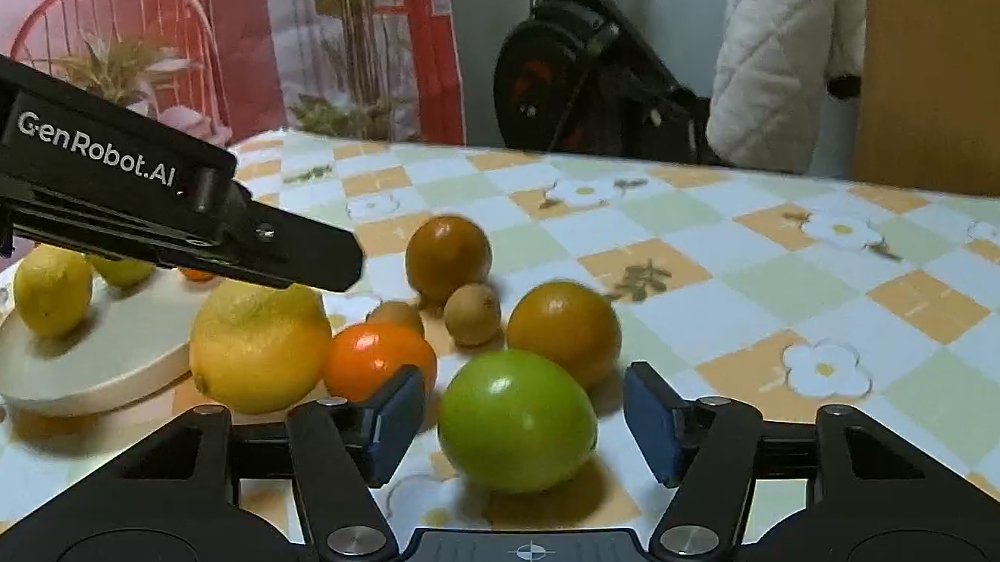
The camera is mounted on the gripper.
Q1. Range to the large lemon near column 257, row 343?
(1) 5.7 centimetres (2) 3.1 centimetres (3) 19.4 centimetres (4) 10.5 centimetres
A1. 3

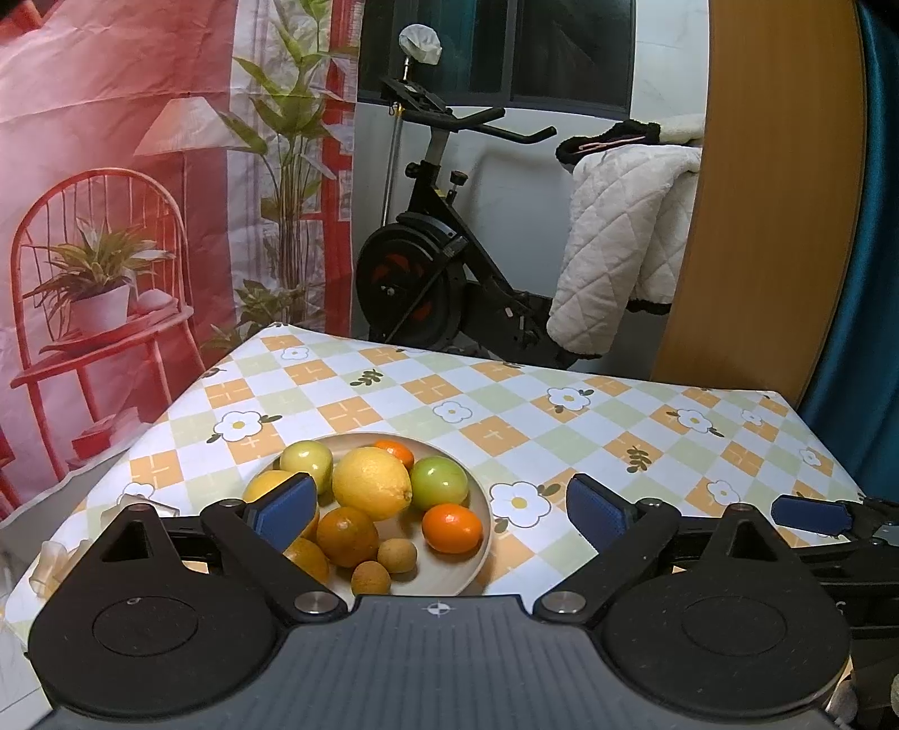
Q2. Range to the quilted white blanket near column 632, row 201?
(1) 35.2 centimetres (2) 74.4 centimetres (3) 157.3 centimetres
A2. 2

